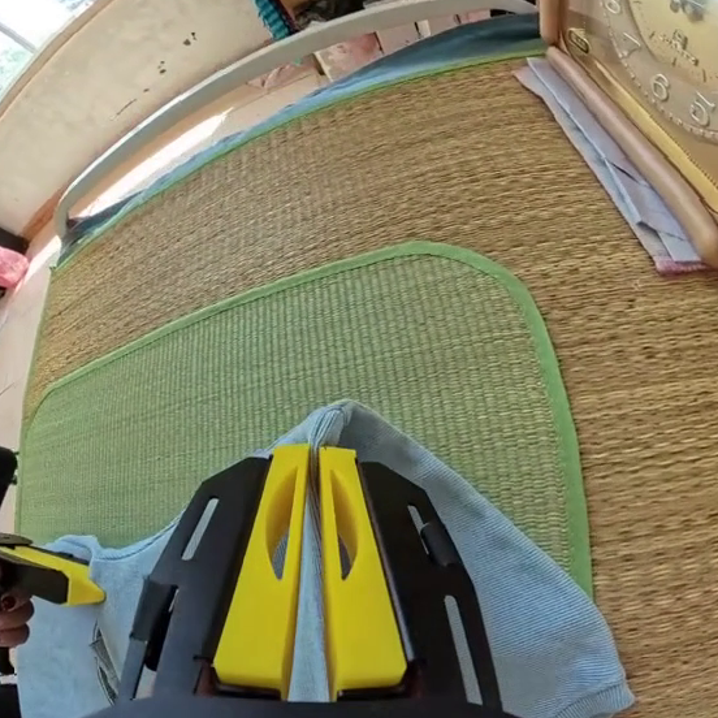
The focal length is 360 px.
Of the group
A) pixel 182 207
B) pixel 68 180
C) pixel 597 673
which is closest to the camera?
pixel 597 673

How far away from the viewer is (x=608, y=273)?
246 mm

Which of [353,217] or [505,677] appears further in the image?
[353,217]

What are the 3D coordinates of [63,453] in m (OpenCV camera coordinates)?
(-0.389, 0.101, 0.366)

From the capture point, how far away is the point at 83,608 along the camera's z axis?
0.876ft

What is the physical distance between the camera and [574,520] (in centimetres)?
18.9

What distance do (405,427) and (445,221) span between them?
0.182 metres

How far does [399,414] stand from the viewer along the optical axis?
25.1 cm

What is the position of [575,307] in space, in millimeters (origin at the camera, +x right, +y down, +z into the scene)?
(156, -44, 245)

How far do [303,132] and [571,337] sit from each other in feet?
1.298

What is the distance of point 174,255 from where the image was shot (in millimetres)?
420

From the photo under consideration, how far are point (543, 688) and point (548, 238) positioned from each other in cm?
31.7

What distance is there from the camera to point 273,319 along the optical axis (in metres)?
0.322

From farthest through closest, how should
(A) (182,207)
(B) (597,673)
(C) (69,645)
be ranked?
(A) (182,207) > (C) (69,645) > (B) (597,673)

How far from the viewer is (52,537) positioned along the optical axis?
322 millimetres

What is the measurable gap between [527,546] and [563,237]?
23.4 cm

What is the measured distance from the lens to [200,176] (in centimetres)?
47.3

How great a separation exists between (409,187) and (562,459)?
0.268 m

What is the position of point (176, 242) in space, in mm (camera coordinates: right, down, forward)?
(-226, -161, 430)

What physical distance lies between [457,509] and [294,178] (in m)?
0.375

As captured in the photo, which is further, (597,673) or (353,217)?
(353,217)

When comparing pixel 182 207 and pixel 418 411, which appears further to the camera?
pixel 182 207

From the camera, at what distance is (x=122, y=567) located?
24.7cm
